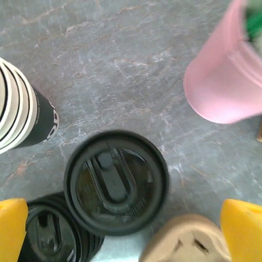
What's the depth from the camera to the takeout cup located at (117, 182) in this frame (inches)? About 6.5 inches from the camera.
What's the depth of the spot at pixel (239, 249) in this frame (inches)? About 3.2 inches from the camera.
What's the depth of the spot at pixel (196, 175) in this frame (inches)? About 11.3 inches from the camera.
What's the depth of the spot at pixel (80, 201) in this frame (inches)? About 6.5 inches from the camera.
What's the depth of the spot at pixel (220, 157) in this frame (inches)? About 11.3 inches from the camera.
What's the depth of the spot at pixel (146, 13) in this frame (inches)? About 12.0 inches from the camera.
